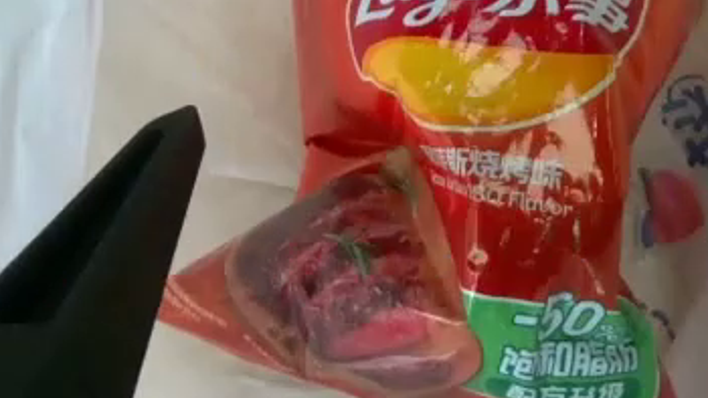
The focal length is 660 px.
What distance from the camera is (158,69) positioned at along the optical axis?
27.1 centimetres

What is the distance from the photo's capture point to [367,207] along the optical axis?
0.555 feet

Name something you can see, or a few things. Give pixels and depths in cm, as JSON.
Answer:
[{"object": "crisp packet", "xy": [500, 13], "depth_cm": 14.7}, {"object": "shopping bag", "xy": [73, 33], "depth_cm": 28.7}]

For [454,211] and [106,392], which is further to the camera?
[454,211]

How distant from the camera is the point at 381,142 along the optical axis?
0.167 m

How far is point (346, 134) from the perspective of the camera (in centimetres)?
17.6

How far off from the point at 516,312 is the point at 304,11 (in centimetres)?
9.6

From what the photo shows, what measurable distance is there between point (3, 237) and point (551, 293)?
0.724 feet

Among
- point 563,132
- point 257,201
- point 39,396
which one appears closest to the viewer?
point 39,396

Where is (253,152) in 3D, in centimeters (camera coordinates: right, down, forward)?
(-3.7, -1.8, 25.4)

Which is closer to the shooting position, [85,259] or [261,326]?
[85,259]

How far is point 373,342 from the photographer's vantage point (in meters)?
0.156

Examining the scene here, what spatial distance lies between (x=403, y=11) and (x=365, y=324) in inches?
2.95

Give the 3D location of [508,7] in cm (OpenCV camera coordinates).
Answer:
(3.6, -4.4, 14.7)

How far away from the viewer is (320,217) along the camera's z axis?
17.5 centimetres

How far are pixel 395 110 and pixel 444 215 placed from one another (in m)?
0.028

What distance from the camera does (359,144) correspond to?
0.175 meters

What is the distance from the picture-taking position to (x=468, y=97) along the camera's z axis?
0.147m
